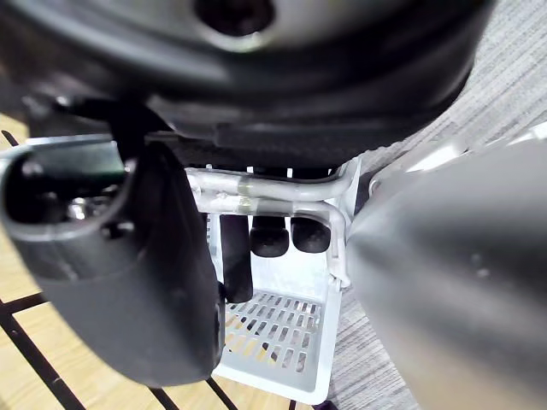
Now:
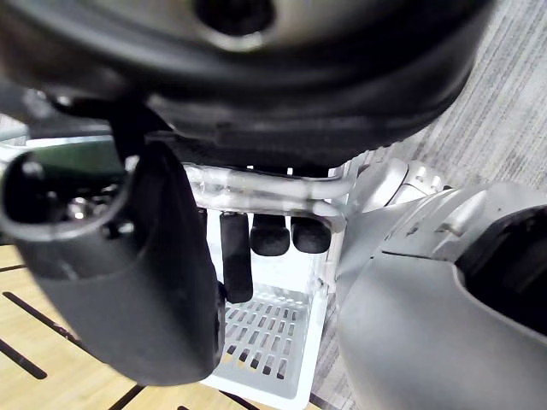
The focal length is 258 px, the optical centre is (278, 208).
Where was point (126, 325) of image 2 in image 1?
on the gripper
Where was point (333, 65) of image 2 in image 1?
on the gripper
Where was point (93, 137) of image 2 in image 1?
moved
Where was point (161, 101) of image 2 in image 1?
on the gripper
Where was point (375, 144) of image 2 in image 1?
on the gripper
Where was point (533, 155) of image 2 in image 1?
out of view
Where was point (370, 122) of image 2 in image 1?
on the gripper
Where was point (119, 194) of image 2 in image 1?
on the gripper
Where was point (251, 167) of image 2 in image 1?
moved
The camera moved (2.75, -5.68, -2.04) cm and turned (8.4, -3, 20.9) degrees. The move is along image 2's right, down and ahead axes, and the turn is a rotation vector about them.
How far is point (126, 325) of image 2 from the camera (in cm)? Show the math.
Same point in image 1: it moves with the camera, so can't triangulate
Estimated depth: about 5.6 cm
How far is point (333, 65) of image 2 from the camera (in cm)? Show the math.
Same point in image 1: it moves with the camera, so can't triangulate
Estimated depth: about 4.7 cm
